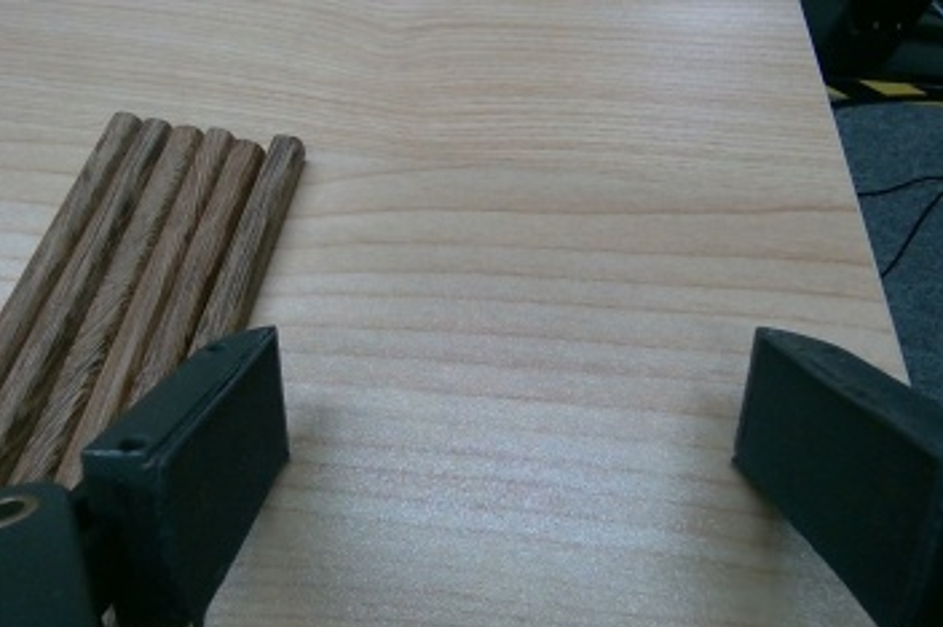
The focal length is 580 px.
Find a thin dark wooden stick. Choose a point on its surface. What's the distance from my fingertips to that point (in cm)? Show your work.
Where the fingertips would meet: at (507, 355), depth ≈ 11.2 cm
Thin dark wooden stick: at (28, 451), depth ≈ 9.8 cm
Forward = object depth - fingertip depth = 9.8 - 11.2 = -1.4 cm
Right of the fingertips ≈ -8.2 cm
Down from the fingertips ≈ 1.6 cm
Straight-line distance = sqrt(forward^2 + right^2 + down^2) = sqrt((-1.4)^2 + (-8.2)^2 + 1.6^2) = 8.5 cm
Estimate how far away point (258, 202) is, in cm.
12.0
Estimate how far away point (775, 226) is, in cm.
12.6
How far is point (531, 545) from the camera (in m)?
0.095
